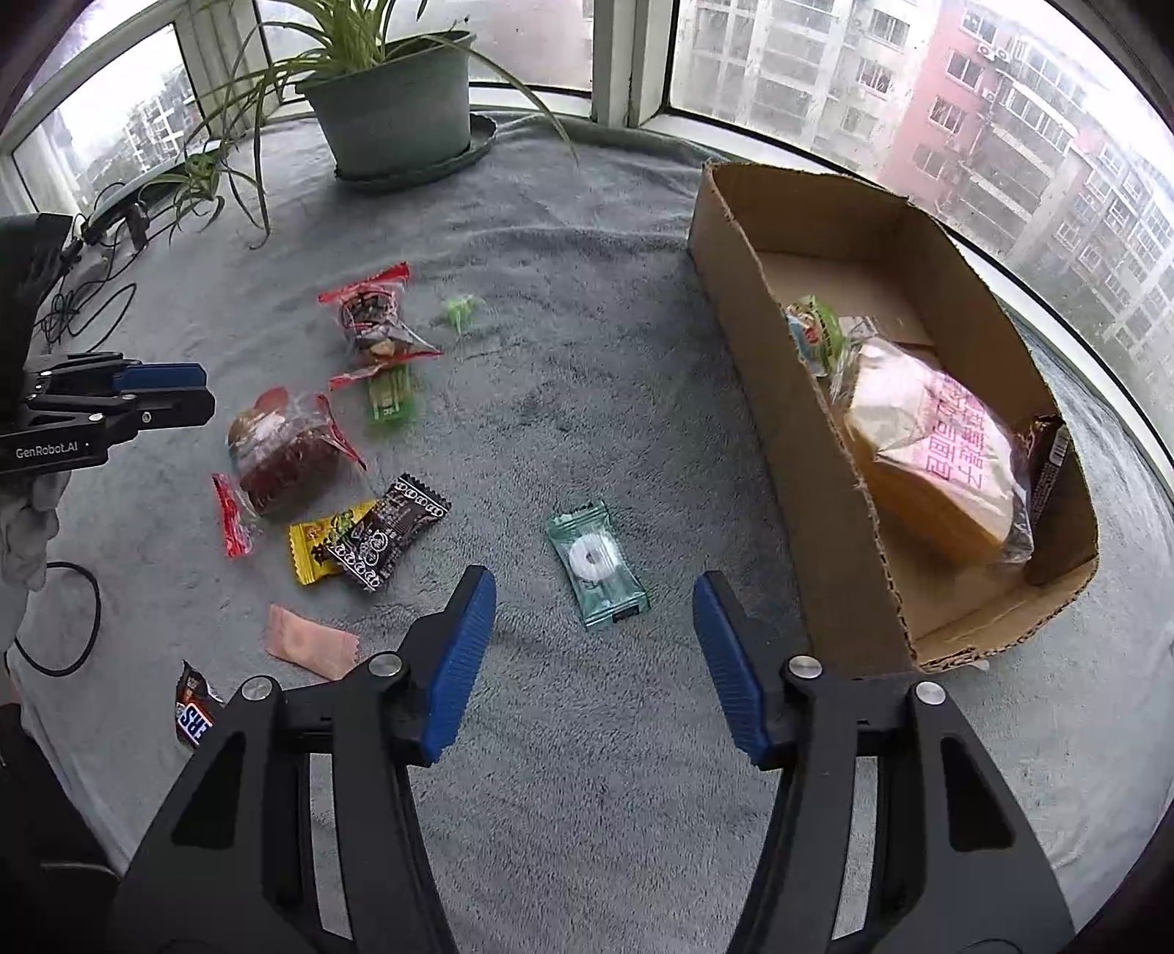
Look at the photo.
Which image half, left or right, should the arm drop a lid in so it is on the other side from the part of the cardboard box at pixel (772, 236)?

Left

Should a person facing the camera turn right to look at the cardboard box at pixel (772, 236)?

No

